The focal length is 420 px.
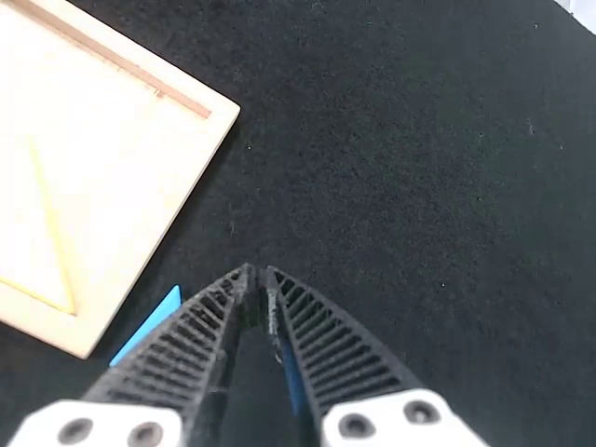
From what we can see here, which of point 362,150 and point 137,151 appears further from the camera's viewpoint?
point 362,150

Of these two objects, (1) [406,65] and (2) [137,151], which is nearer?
(2) [137,151]

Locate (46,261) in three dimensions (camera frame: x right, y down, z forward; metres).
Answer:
(-0.087, 0.016, 0.149)

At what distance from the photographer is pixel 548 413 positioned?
0.665ft

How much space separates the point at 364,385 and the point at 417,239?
5.33 inches

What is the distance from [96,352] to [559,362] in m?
0.217

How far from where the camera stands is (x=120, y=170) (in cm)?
17.0

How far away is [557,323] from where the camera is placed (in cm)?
22.5

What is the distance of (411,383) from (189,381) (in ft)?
0.150

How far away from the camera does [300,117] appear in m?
0.212

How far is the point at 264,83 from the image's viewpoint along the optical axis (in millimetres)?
211

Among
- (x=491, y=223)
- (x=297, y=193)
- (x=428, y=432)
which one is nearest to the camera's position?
(x=428, y=432)

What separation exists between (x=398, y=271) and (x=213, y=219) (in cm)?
9.0

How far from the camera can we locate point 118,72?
184 mm

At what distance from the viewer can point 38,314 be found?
0.142 metres

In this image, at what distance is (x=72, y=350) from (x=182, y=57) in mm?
134

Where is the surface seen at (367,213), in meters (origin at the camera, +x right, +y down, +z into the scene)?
(0.036, -0.002, 0.206)

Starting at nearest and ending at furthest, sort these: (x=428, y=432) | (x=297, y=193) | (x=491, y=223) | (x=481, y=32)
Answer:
(x=428, y=432), (x=297, y=193), (x=491, y=223), (x=481, y=32)

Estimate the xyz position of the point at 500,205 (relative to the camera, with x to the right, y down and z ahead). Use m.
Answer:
(0.118, -0.007, 0.240)

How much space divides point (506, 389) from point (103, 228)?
0.628 feet

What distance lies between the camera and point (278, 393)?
6.41 inches

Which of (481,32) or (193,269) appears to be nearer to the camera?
(193,269)

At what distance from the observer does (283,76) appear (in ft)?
0.711
